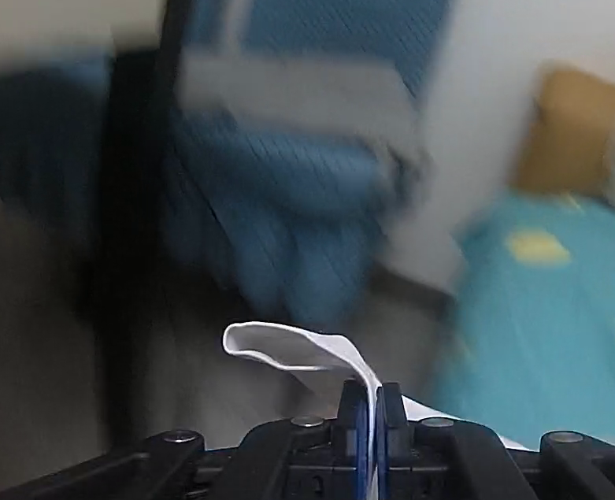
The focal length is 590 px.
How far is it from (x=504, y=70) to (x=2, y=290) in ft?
3.23

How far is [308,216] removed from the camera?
2.319ft

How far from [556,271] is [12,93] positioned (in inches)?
30.74

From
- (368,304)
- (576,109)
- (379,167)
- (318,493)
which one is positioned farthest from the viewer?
(368,304)

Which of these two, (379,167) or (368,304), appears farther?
(368,304)

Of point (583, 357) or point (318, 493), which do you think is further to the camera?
point (583, 357)

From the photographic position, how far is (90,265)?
924mm

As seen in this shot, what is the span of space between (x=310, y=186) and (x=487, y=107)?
0.48 metres

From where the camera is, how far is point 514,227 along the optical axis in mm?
730

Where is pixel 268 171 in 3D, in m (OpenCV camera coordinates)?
(-0.047, -0.092, 0.687)

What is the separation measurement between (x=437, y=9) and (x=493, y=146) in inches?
10.58

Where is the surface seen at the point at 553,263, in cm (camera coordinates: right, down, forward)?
(27.3, 1.5, 61.5)

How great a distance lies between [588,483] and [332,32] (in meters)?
1.00

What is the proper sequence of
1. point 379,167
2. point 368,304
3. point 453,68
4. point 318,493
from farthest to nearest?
point 368,304
point 453,68
point 379,167
point 318,493

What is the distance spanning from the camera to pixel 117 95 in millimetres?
429

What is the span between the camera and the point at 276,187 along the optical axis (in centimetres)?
69.3

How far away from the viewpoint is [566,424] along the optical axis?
1.265 feet

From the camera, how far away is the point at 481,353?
1.587 ft

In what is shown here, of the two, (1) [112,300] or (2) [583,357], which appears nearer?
(2) [583,357]

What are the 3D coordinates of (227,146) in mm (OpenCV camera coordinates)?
(-96, -122, 687)

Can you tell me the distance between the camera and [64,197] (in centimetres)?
83.1

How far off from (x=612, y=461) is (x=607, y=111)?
874 millimetres

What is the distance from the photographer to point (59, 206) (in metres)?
0.84
